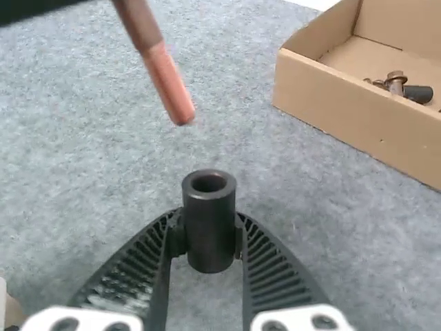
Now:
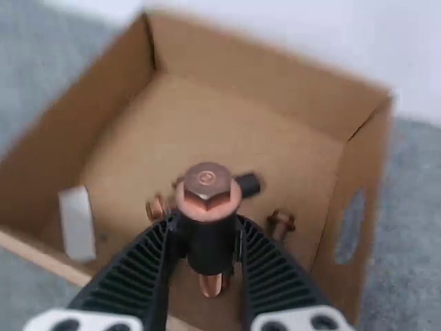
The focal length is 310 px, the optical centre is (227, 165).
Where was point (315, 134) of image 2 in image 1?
out of view
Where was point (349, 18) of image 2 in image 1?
out of view
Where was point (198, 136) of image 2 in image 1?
[382, 68]
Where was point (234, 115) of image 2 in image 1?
[410, 60]
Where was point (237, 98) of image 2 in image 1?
[414, 49]
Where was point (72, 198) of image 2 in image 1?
hidden
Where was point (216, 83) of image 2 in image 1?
[399, 37]
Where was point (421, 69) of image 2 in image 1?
out of view
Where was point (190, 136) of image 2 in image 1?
[376, 67]
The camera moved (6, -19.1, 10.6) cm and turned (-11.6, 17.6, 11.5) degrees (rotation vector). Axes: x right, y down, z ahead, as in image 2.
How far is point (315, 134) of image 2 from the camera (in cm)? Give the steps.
Same point in image 1: out of view, so can't triangulate
Depth ~ 28.1 cm
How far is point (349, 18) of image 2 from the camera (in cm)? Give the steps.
Same point in image 1: out of view, so can't triangulate
Depth ~ 24.4 cm
